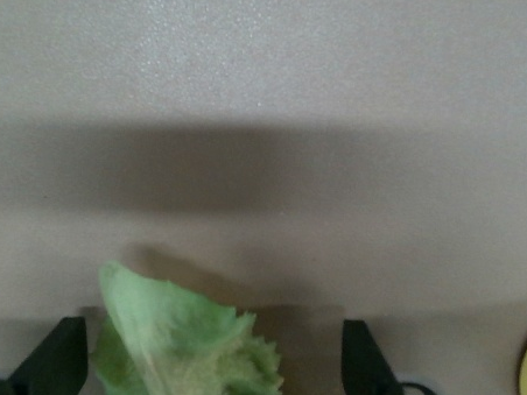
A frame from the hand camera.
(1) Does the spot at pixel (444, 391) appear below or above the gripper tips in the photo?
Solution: Below
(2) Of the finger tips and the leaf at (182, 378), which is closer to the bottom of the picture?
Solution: The leaf at (182, 378)
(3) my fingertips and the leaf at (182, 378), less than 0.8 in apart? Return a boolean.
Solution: False
